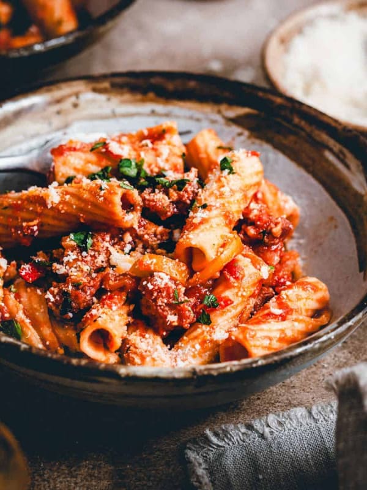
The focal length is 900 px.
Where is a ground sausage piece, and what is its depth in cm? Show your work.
Location: (166, 303)
Endpoints: (148, 277), (182, 327)
Span in the image = √((182 - 148)² + (327 - 277)²) = 60 px
True span ≈ 2.5 cm
Distance = focal length · true span / span in the image = 900 · 2.5 / 60 = 37.5 cm
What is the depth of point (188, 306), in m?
0.374
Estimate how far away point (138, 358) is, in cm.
35.8
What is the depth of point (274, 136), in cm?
45.6
